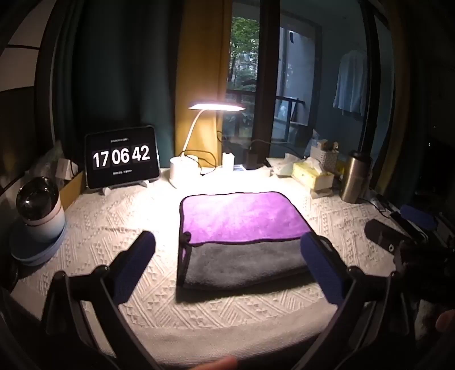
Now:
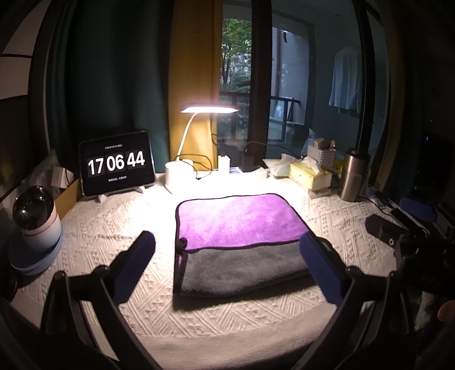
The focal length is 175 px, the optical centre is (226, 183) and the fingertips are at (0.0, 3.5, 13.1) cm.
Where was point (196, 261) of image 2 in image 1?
[200, 255]
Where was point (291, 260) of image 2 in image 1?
[293, 257]
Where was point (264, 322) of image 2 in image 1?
[265, 316]
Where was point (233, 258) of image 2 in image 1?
[236, 253]
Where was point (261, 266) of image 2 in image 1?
[263, 261]
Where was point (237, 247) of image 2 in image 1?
[240, 242]
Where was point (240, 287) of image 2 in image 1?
[242, 281]
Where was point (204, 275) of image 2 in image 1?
[207, 268]
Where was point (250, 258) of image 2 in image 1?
[253, 253]
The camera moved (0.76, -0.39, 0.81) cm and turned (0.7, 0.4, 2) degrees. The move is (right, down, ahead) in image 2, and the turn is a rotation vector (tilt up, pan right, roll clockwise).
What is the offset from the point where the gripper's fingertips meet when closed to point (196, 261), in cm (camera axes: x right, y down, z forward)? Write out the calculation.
Match in image 1: (200, 255)
Lens distortion: small
With the camera's turn undone = (200, 255) rotated by (-0.7, -0.4, -2) degrees = (201, 258)
Disparity in x = 201 - 196 = 5 px, too small to triangulate
Depth ≈ 27.0 cm
Right of the camera ≈ -5.0 cm
Down from the camera ≈ 13.1 cm
Offset = (right, down, depth) - fingertips = (-5.0, 13.1, 27.0) - (0.0, 3.5, 13.1) = (-5.0, 9.6, 13.9) cm
Would closing now pinch that exact spot? no
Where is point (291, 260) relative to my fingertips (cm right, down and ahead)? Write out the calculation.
Match in image 1: (293, 257)
Lens distortion: too large to triangulate
Depth ≈ 27.1 cm
Right of the camera ≈ 11.6 cm
Down from the camera ≈ 13.6 cm
Offset = (right, down, depth) - fingertips = (11.6, 13.6, 27.1) - (0.0, 3.5, 13.1) = (11.6, 10.1, 14.0) cm
Would closing now pinch that exact spot? no
